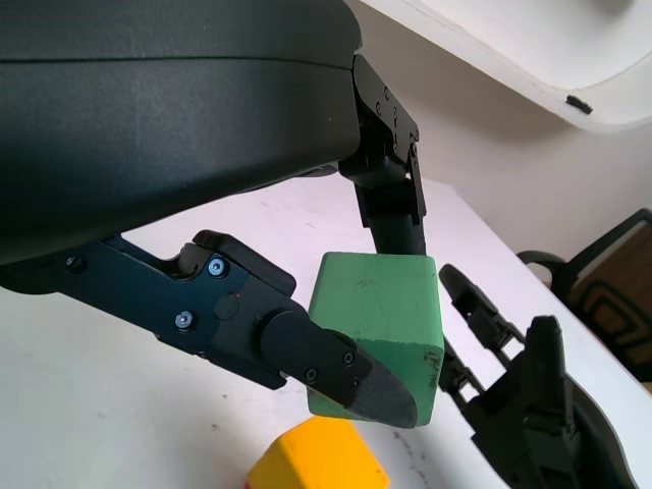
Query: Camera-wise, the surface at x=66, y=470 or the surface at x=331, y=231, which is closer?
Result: surface at x=66, y=470
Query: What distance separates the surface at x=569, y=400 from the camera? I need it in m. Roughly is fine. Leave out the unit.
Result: 0.21
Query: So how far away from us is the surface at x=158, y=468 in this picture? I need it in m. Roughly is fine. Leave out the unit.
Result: 0.24
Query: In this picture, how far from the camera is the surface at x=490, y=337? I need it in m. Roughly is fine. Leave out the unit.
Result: 0.28
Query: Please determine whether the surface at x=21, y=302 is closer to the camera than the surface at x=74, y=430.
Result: no
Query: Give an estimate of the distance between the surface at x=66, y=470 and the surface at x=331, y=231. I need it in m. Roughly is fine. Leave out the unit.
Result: 0.37
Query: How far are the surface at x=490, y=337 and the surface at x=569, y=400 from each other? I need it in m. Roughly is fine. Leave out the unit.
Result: 0.08
